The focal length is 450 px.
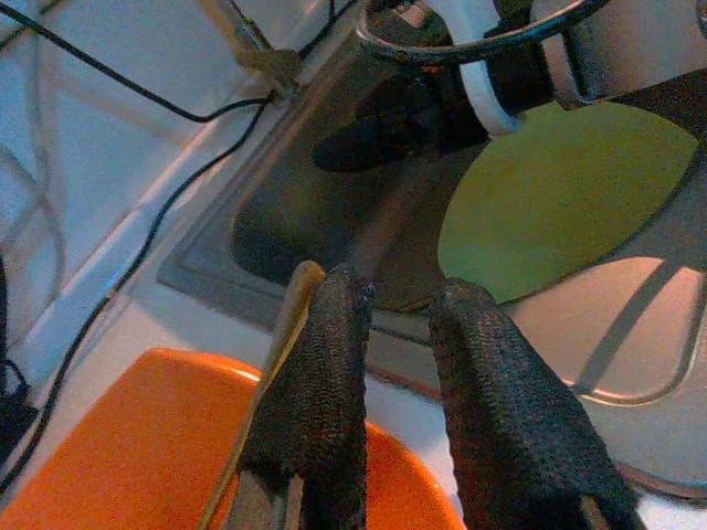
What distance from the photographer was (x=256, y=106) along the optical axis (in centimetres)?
52.4

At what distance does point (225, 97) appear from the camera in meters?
0.516

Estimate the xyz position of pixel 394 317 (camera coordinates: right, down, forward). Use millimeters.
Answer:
(19, 25, 233)

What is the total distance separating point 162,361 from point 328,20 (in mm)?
537

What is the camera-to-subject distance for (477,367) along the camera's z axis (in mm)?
69

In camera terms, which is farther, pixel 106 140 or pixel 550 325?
pixel 106 140

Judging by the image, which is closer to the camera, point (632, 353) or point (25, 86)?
point (632, 353)

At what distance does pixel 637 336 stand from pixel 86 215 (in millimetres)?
468

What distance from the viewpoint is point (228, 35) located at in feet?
1.590

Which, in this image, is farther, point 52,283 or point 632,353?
point 52,283

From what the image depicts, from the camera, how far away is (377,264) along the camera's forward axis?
51.1 centimetres

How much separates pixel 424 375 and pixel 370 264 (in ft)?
1.029

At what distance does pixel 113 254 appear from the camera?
453 millimetres

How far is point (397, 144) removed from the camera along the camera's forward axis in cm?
24.9

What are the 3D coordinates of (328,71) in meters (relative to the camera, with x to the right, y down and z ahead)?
(-0.033, -0.224, 0.506)

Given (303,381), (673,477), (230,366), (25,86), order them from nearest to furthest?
1. (303,381)
2. (673,477)
3. (230,366)
4. (25,86)

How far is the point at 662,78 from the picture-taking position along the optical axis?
0.589ft

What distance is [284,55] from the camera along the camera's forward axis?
0.455 m

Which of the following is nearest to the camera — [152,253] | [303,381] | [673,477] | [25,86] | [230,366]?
[303,381]

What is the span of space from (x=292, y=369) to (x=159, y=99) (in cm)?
39.9

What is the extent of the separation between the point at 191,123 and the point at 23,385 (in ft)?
0.992

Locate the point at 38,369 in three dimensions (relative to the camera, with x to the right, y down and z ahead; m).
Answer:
(-0.298, 0.093, 0.416)

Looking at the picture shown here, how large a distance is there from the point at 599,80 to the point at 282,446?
0.203 m
